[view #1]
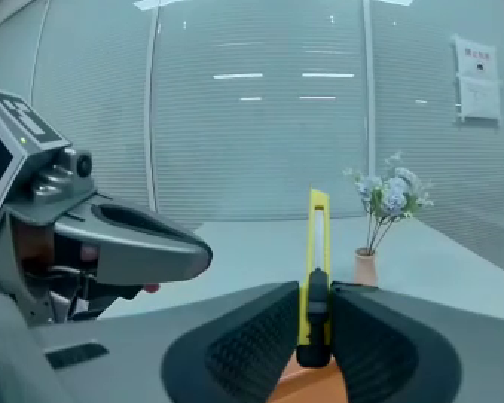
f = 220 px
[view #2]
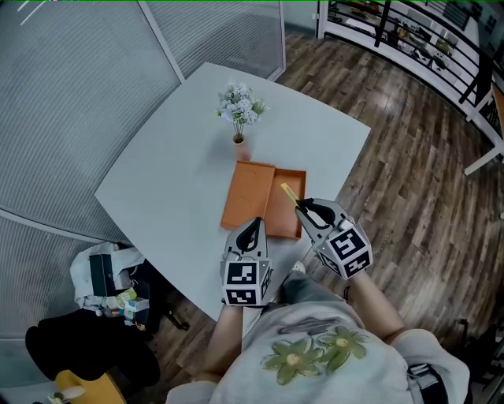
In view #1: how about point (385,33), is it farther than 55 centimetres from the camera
Yes.
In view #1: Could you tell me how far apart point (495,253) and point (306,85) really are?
About 166.9 centimetres.
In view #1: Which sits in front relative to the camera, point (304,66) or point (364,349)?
Point (364,349) is in front.
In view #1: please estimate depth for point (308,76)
Close to 94.5 centimetres.
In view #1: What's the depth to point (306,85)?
About 95.6 centimetres from the camera.
